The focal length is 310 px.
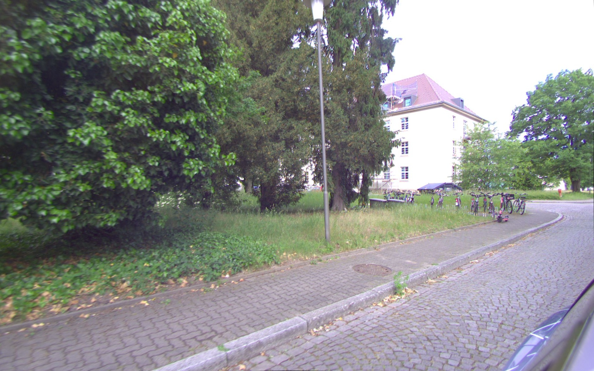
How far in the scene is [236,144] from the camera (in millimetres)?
12369

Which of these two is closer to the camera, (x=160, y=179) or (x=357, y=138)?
(x=160, y=179)

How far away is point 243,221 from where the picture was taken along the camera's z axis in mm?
7985

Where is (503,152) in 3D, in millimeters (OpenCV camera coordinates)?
(24232, -3300, 35330)

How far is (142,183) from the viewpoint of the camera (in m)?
4.03

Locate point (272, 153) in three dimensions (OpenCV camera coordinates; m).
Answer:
(-0.68, -0.90, 9.93)

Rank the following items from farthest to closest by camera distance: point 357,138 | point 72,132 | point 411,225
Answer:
point 357,138 → point 411,225 → point 72,132

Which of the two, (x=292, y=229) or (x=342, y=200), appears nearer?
(x=292, y=229)

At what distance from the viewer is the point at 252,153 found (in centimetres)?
1031

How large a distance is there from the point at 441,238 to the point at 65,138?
8923 millimetres

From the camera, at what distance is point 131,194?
4271 millimetres

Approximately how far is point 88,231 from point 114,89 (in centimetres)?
412

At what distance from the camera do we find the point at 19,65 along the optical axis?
9.68ft

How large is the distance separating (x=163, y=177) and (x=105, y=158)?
1461mm

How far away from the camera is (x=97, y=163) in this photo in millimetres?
3748

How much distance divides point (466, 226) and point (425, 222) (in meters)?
1.75

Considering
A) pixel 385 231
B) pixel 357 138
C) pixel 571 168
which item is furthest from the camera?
pixel 571 168

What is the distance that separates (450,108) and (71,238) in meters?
45.5

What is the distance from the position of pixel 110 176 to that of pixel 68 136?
660 mm

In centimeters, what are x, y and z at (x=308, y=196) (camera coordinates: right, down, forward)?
(111, 102, 2254)

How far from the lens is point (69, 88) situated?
133 inches

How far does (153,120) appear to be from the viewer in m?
4.27

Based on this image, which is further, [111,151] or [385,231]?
[385,231]
